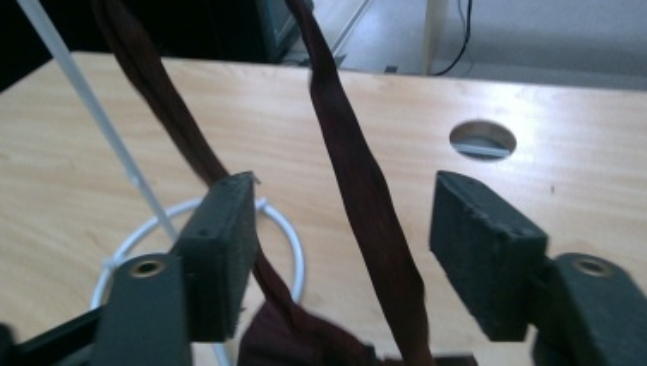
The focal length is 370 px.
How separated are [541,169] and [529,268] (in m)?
0.235

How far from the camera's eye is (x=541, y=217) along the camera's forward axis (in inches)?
9.59

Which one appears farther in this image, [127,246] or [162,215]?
[127,246]

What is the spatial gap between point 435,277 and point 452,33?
69.91 inches

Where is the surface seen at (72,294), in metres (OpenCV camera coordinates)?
(-0.165, 0.074, 0.241)

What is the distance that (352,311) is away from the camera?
0.215 meters

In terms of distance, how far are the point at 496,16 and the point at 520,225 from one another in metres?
2.096

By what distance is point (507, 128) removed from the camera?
0.998ft

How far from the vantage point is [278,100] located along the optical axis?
1.206 ft

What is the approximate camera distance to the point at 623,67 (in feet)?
4.672

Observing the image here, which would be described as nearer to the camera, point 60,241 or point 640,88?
point 60,241

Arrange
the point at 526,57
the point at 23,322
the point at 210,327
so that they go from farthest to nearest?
1. the point at 526,57
2. the point at 23,322
3. the point at 210,327

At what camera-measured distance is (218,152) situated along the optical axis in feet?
1.065

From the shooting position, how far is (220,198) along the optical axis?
3.32 inches

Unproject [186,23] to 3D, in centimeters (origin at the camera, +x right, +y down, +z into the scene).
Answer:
(-52.9, -61.4, 141.6)

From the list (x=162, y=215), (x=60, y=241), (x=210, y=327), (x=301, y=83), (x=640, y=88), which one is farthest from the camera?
(x=640, y=88)

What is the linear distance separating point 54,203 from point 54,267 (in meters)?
0.070

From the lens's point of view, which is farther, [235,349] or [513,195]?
[513,195]

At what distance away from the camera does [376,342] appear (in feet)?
0.660

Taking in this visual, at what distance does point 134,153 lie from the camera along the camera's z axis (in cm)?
33.6

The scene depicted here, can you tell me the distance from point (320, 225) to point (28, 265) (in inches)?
8.36

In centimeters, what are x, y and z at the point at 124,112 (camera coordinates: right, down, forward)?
(-21.0, -7.4, 38.6)

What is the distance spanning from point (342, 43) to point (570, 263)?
6.208ft
